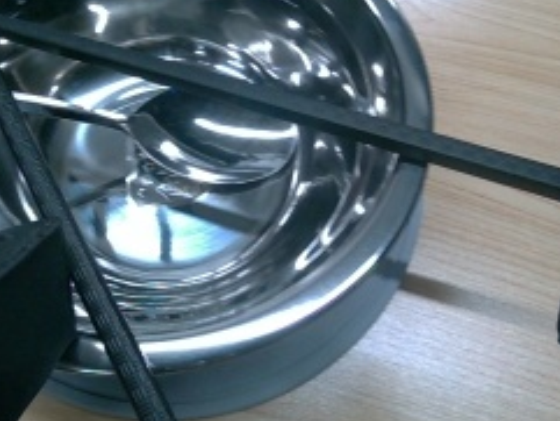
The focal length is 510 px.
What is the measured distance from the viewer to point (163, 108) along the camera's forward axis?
0.504 ft

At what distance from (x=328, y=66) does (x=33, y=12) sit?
0.090m

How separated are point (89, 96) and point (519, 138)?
0.150 meters

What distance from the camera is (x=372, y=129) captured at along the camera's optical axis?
114 mm

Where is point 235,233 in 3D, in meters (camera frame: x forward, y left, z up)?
(0.154, 0.013, -0.007)

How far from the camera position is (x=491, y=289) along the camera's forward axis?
0.527 ft

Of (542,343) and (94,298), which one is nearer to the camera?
(94,298)

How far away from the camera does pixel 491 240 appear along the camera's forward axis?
0.550ft

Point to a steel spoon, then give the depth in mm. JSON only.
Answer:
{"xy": [182, 150], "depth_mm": 153}

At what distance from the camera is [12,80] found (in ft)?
0.478

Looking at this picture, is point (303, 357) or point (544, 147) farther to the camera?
point (544, 147)

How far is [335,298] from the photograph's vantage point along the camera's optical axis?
4.09 inches

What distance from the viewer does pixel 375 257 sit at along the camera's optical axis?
0.355 ft

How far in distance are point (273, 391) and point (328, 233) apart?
0.159 feet

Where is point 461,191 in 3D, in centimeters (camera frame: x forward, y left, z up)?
(17.4, -6.2, 0.6)

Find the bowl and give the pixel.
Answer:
(242,357)

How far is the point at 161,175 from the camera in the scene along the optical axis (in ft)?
0.518

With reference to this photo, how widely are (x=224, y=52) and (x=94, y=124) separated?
0.047 m

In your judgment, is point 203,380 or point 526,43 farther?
point 526,43
